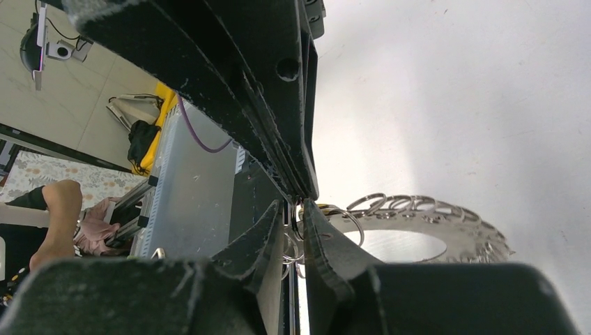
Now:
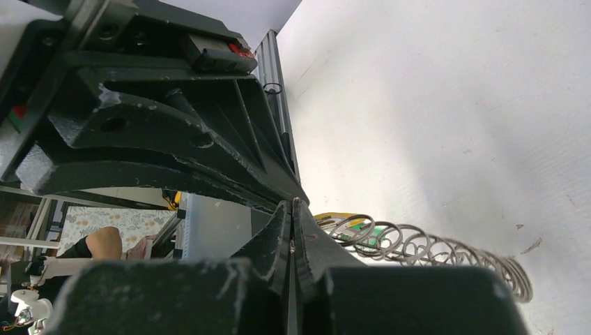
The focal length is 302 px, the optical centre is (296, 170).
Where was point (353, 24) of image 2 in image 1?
[374, 24]
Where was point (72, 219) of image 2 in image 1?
[21, 165]
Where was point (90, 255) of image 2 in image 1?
[46, 208]
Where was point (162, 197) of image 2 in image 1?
[127, 159]
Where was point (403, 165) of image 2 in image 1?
[404, 174]
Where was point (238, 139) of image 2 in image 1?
moved
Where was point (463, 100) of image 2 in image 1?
[476, 123]
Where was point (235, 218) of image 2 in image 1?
[214, 196]
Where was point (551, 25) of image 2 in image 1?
[573, 70]
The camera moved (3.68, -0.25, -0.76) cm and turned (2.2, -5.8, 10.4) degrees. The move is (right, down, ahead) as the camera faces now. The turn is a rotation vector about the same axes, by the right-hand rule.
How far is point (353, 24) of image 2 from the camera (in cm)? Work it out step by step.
Match in image 1: (374, 24)
Lens distortion: small
Corrected for the turn = (374, 24) rotated by (-2.2, 5.8, -10.4) degrees = (378, 20)
Shift in x = 378 − 353 = 25 px
Pixels from centre = 378 − 296 = 82 px
Depth = (focal length × move right − pixels from centre × move ahead) / shift = (302 × 3.68 − 82 × (-0.76)) / 25 = (1111.36 − (-62.32)) / 25 = 1173.68 / 25 = 46.9 cm
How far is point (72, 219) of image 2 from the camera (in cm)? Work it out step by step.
Match in image 1: (21, 165)
Lens distortion: small
Corrected for the turn = (21, 165) rotated by (-2.2, 5.8, -10.4) degrees = (76, 220)
Shift in x = 76 − 72 = 4 px, too small to triangulate
Estimated depth ≈ 233.7 cm
